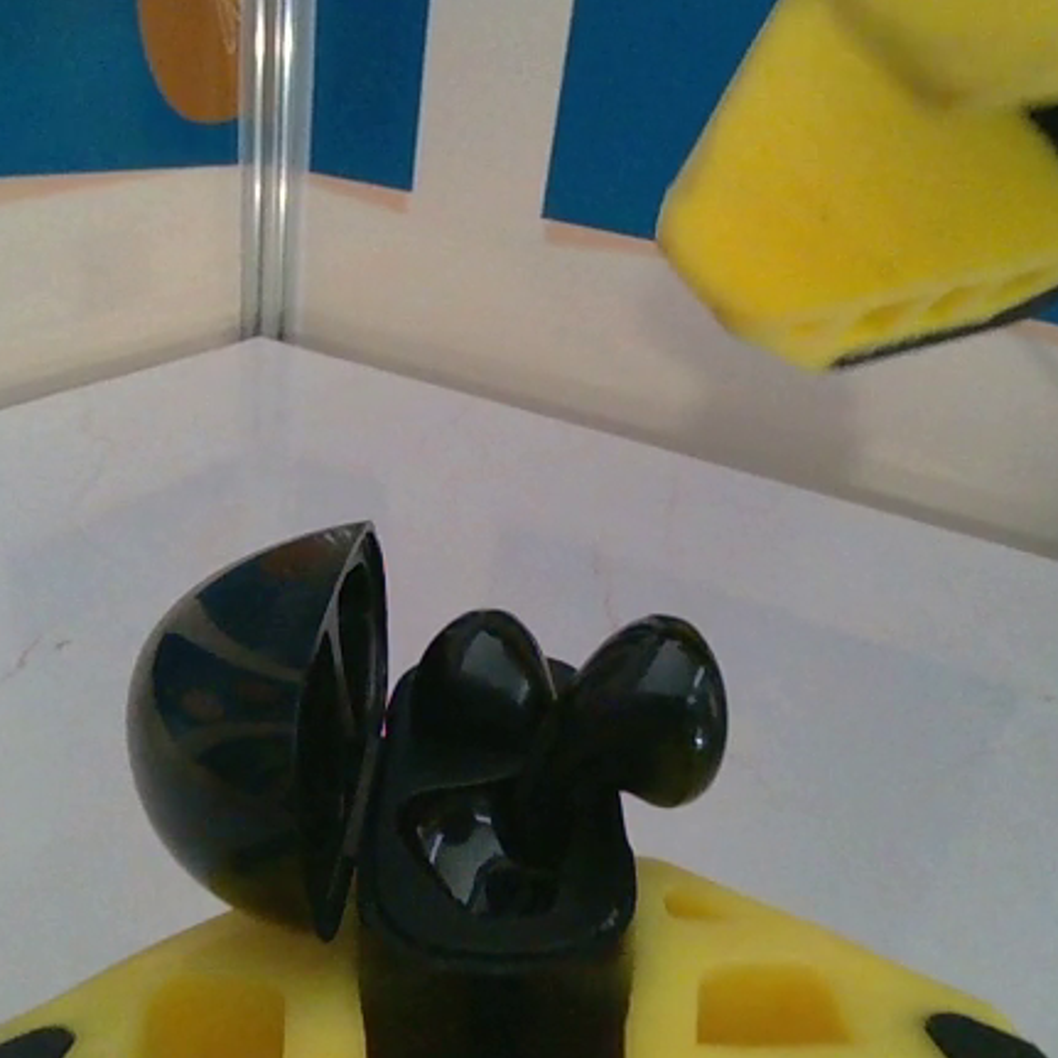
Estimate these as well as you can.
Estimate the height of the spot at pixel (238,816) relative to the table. roughly 181 millimetres
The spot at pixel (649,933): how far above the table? roughly 170 millimetres
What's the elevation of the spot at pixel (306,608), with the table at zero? roughly 189 millimetres
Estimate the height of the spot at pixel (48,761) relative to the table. roughly 0 millimetres
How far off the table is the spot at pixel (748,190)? roughly 216 millimetres
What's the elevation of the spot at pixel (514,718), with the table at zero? roughly 177 millimetres
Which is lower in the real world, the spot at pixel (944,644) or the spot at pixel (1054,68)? the spot at pixel (944,644)
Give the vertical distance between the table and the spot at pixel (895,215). roughly 215 millimetres
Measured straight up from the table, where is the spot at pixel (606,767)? roughly 179 millimetres
